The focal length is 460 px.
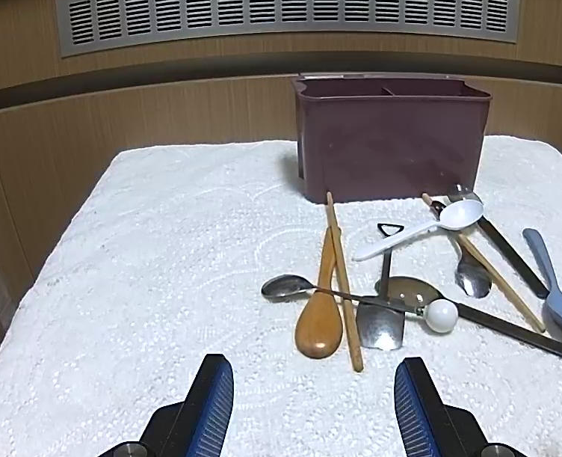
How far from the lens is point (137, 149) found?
57.8 centimetres

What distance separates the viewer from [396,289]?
31.6 centimetres

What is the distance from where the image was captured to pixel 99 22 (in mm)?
495

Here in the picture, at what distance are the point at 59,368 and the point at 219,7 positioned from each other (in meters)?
0.427

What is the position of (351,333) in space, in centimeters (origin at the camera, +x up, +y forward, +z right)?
(-6.6, 27.9, 4.4)

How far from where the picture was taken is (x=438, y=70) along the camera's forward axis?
0.548 meters

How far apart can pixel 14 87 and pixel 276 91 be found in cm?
36.0

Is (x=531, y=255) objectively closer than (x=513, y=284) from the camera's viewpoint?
No

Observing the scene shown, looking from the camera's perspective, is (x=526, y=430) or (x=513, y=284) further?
(x=513, y=284)

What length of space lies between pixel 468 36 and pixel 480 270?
351 millimetres

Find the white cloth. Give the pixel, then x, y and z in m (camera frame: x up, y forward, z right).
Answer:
(175, 265), at (-0.029, 0.359, -0.084)

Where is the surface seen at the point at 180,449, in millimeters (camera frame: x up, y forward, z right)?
(-42, 79, -20)

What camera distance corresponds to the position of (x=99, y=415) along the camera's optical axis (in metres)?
0.232

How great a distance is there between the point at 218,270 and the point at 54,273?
5.60 inches

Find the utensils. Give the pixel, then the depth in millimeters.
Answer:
(404, 289), 315 millimeters

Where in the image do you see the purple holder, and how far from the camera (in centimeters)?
(392, 149), 41.3 centimeters

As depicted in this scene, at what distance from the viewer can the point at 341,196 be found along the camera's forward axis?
1.425 feet

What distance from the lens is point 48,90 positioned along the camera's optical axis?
0.540 meters

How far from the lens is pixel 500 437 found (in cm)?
20.6
